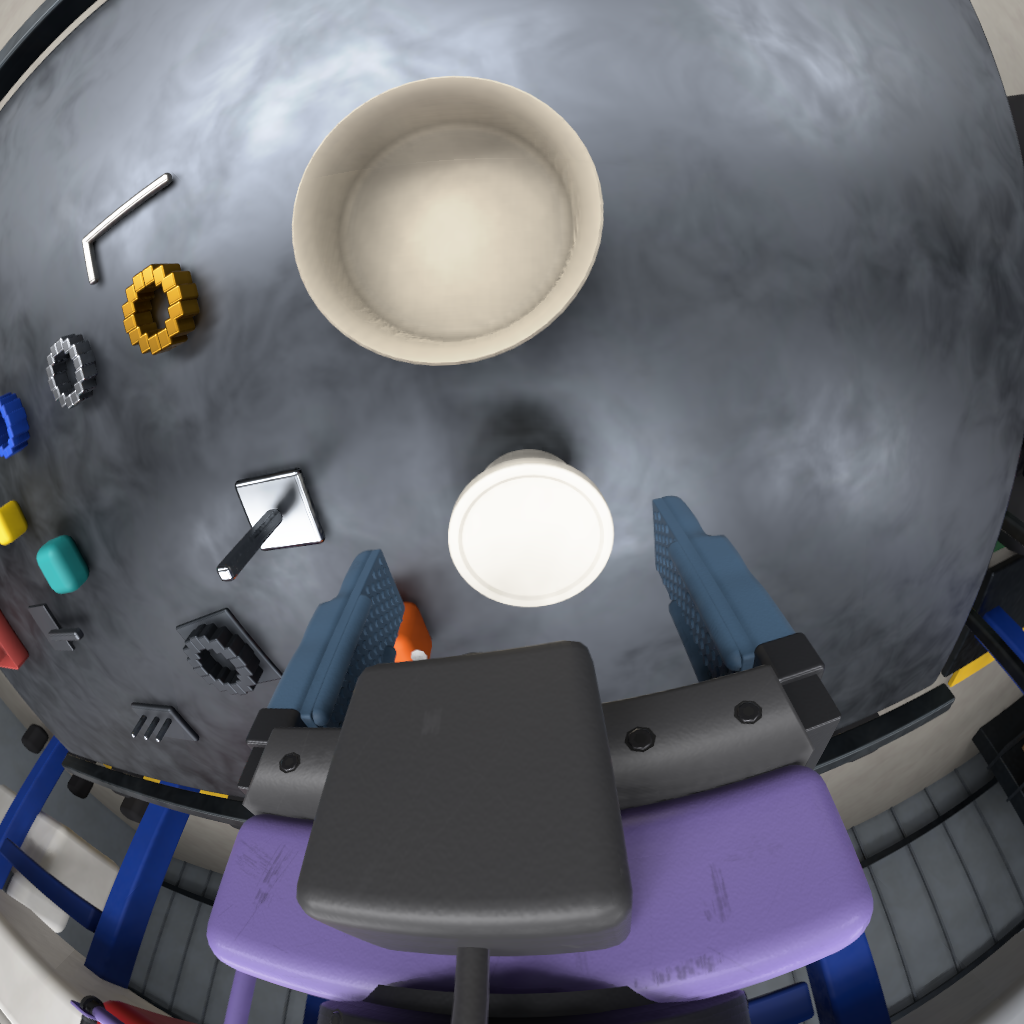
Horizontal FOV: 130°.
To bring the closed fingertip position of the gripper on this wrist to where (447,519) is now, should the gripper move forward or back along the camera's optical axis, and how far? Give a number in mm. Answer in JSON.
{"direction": "forward", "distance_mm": 108}

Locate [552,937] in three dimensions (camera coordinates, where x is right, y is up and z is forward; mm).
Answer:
(3, -36, 26)

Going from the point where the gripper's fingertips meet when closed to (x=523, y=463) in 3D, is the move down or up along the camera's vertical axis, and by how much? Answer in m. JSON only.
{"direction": "up", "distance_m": 0.038}

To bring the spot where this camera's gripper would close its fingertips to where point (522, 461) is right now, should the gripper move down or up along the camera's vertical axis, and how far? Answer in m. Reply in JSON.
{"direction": "up", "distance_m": 0.039}

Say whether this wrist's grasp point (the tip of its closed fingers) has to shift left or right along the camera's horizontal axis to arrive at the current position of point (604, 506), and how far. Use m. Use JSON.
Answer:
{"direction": "right", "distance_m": 0.040}

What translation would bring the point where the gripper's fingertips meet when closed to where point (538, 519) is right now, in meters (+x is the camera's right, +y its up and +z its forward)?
(0.009, 0.013, 0.054)

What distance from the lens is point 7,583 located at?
30.8 centimetres

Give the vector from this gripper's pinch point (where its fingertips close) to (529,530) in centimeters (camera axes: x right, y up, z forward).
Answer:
(0.5, 0.7, 5.6)

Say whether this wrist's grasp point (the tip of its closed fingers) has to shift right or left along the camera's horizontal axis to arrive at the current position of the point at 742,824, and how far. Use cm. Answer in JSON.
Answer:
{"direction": "right", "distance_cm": 2.7}

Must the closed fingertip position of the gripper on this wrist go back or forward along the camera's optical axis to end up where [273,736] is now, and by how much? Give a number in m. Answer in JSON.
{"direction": "back", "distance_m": 0.085}

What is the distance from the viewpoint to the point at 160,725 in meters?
0.38

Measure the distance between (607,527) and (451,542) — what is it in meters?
0.07

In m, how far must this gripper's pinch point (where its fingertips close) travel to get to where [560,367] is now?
0.12

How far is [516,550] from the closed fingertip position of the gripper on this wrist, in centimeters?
6.1

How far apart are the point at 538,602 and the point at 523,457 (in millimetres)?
75

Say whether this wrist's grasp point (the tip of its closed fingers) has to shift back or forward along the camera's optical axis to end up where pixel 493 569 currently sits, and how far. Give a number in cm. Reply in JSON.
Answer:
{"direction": "forward", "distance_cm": 6.7}

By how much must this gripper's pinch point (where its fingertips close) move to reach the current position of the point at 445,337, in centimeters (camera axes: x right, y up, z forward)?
(-3.6, 10.2, 5.3)

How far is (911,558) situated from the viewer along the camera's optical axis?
0.938 feet

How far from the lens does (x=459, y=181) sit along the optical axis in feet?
0.58

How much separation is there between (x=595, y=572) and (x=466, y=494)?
0.08m
